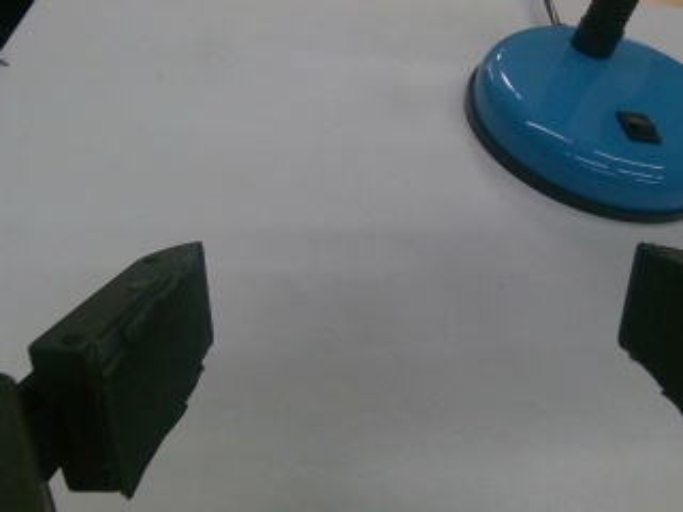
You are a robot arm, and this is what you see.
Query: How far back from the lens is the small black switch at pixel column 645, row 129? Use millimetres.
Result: The small black switch at pixel column 645, row 129 lies at roughly 209 millimetres from the camera.
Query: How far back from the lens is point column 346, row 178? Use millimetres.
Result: Point column 346, row 178 lies at roughly 212 millimetres from the camera.
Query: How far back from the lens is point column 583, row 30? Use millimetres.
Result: Point column 583, row 30 lies at roughly 246 millimetres from the camera.
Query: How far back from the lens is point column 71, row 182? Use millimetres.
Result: Point column 71, row 182 lies at roughly 197 millimetres from the camera.
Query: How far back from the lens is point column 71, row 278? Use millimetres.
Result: Point column 71, row 278 lies at roughly 170 millimetres from the camera.
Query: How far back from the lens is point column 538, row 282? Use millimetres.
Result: Point column 538, row 282 lies at roughly 184 millimetres from the camera.
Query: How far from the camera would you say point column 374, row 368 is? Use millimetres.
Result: Point column 374, row 368 is at a depth of 157 millimetres.
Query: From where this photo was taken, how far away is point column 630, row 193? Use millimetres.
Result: Point column 630, row 193 has a depth from the camera of 200 millimetres.
